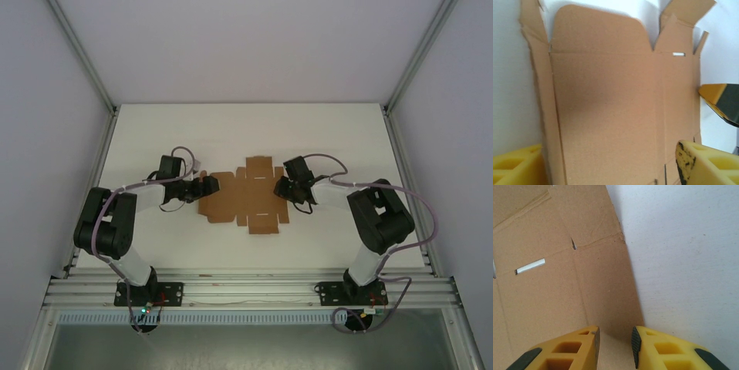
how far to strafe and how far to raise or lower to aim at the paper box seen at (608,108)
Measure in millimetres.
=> 8 left, 3 up
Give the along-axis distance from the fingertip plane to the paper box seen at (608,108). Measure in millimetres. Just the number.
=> 42
